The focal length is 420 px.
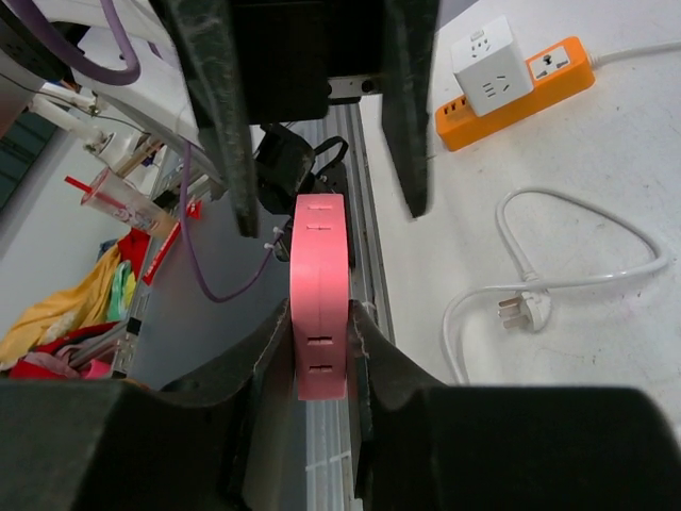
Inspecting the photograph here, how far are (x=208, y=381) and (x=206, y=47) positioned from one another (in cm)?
10.7

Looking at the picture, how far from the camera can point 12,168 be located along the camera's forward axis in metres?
2.706

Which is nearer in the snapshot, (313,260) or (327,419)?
(313,260)

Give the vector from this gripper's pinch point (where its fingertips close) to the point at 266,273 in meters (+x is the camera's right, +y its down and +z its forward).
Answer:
(-0.103, 0.000, 0.466)

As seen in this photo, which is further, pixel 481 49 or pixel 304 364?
pixel 481 49

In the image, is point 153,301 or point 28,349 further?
point 28,349

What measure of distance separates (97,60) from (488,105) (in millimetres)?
388

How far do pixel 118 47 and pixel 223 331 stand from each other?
380 mm

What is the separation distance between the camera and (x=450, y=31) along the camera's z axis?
0.623m

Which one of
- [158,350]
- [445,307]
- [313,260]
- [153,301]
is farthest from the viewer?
[153,301]

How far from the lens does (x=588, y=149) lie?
378mm

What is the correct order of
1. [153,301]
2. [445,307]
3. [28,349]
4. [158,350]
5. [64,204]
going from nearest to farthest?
[445,307] < [158,350] < [153,301] < [28,349] < [64,204]

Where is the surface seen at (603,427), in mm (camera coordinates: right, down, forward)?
(20, 13, 32)

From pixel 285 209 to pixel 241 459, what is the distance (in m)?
0.460

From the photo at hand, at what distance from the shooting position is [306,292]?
118 mm

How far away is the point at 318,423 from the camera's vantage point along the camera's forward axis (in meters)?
0.422

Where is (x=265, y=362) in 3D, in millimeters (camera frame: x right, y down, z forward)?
(-16, 21, 89)

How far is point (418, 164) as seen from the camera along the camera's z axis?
13.6 cm

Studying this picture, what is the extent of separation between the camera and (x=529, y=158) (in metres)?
0.416

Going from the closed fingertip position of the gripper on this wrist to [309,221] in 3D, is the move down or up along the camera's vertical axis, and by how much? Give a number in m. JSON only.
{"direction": "up", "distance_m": 0.029}

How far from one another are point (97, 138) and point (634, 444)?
1588 millimetres

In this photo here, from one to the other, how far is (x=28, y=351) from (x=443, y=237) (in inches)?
52.62

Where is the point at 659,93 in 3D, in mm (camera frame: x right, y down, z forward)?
(279, -148, 361)

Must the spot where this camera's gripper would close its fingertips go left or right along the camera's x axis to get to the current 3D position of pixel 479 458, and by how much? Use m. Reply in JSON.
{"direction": "right", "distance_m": 0.017}

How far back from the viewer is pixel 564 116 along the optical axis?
41.4cm

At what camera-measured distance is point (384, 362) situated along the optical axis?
0.292 ft

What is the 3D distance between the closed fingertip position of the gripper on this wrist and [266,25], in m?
0.114
